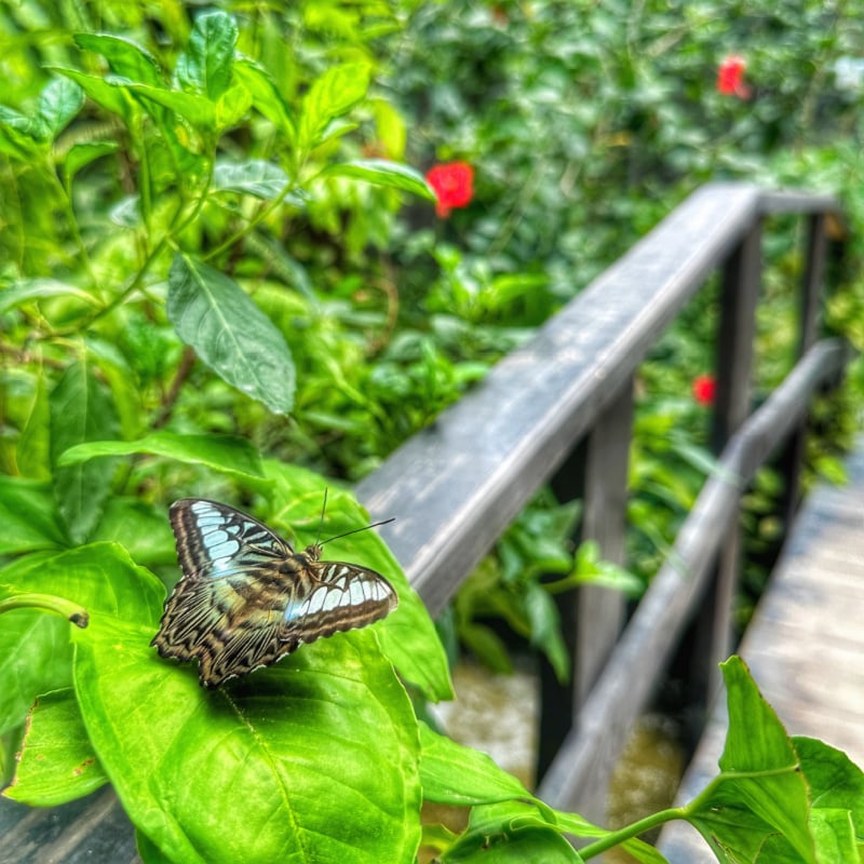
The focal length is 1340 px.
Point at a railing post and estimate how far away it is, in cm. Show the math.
Position in the image: (719, 434)
Opposite edges: (706, 700), (758, 220)
Apparent span = √((758 - 706)² + (700 - 220)²) = 483 px
Physical span ≈ 87.2 cm
Distance from the camera = focal length × physical span / apparent span = 1340 × 87.2 / 483 = 241.9 cm
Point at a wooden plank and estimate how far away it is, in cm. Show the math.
Position in the image: (675, 593)
Opposite edges: (555, 804), (824, 340)
Apparent span = √((824 - 555)² + (804 - 340)²) = 536 px
Physical span ≈ 79.9 cm
Distance from the camera = focal length × physical span / apparent span = 1340 × 79.9 / 536 = 199.8 cm
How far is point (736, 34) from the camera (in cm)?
322.9
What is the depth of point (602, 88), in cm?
279.2
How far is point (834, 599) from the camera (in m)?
2.494
